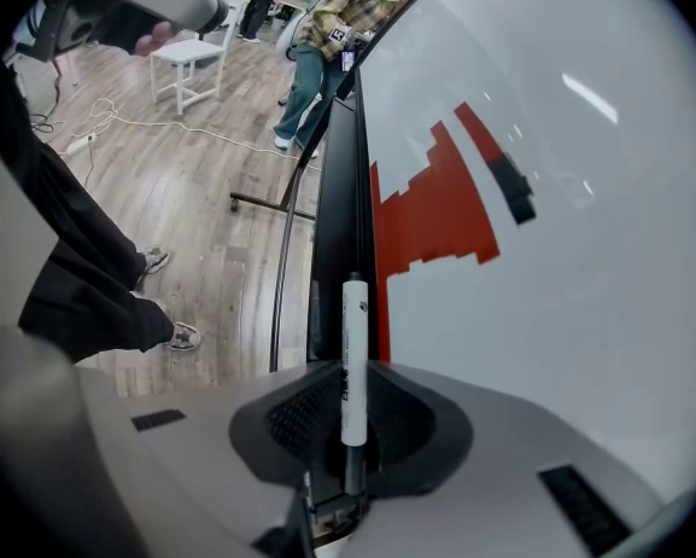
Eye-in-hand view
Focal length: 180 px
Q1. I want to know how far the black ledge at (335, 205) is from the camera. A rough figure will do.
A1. about 15 centimeters

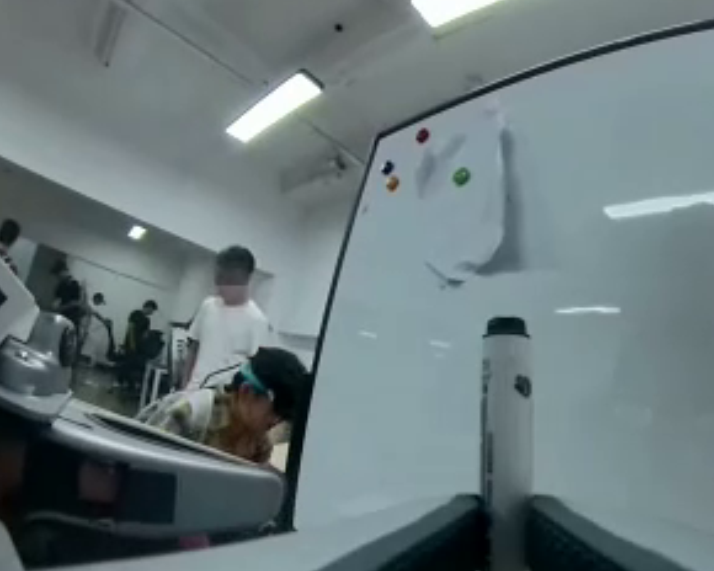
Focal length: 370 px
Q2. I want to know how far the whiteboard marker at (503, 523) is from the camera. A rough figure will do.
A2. about 9 centimeters

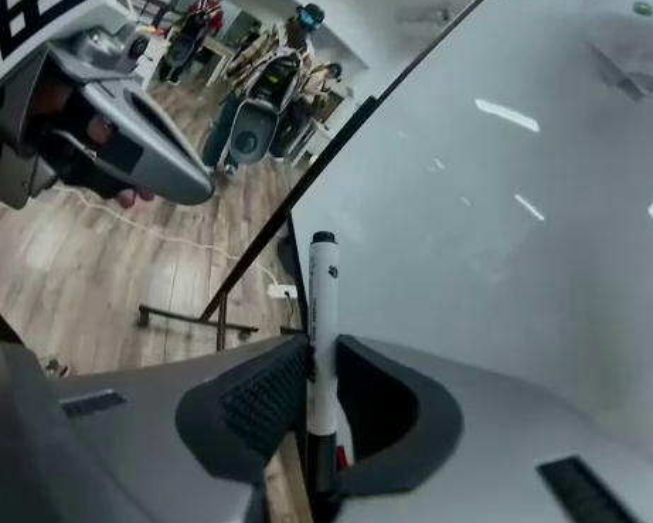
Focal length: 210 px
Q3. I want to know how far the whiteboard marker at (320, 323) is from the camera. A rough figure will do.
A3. about 11 centimeters

